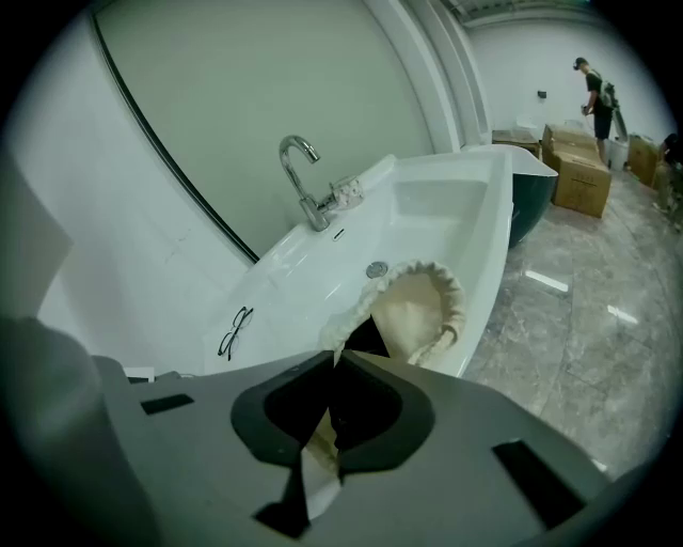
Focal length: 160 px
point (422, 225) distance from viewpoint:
48.3 cm.
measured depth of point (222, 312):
40.1 cm.
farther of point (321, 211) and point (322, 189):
Point (322, 189).
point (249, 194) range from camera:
48.9 cm.
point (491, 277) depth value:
15.6 cm.
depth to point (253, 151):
44.2 cm.
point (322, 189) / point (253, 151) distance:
30.8 cm.
